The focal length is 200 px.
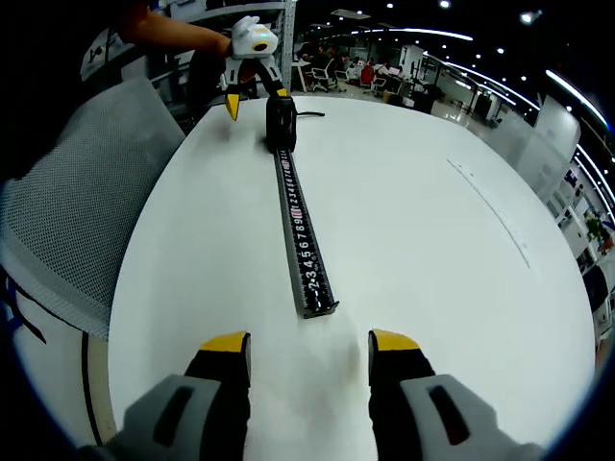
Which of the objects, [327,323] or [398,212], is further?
[398,212]

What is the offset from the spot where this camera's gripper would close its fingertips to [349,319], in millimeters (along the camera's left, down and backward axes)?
(-27, 4, -28)

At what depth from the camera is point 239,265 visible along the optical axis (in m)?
0.18

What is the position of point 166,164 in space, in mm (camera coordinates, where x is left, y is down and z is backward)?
(295, -148, -318)

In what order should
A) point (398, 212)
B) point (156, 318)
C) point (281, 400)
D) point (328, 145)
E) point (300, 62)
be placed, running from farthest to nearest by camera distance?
point (300, 62)
point (328, 145)
point (398, 212)
point (156, 318)
point (281, 400)

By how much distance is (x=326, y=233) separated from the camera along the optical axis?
0.677 ft

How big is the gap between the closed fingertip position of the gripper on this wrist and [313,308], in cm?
1.8

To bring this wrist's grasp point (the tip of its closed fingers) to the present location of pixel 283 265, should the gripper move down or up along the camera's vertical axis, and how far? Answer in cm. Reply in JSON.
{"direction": "up", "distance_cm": 3.7}

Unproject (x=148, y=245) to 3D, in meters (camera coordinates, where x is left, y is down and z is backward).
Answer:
(0.186, 0.009, -0.178)

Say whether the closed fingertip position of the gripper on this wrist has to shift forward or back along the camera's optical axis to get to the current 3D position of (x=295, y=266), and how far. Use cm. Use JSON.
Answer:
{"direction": "forward", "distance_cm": 3.9}

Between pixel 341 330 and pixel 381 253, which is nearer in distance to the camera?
pixel 341 330

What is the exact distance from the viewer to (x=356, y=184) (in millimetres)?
263

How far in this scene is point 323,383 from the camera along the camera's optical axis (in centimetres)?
12.0

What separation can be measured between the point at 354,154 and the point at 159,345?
0.37m

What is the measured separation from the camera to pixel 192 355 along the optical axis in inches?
4.75

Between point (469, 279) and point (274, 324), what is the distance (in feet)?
0.71

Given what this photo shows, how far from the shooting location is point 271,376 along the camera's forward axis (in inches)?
4.76

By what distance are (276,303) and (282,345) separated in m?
0.04

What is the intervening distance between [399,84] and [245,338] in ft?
18.22

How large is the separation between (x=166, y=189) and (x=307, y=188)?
0.21 metres

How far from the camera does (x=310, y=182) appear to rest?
0.843ft

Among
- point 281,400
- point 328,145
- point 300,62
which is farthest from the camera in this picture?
point 300,62

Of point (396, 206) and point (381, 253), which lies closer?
point (381, 253)

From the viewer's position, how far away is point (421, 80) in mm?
3419

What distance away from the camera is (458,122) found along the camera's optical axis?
11.711ft

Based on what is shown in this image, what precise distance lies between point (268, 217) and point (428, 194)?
0.23 meters

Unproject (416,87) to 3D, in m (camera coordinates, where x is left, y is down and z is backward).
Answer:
(-2.525, -3.597, -3.404)
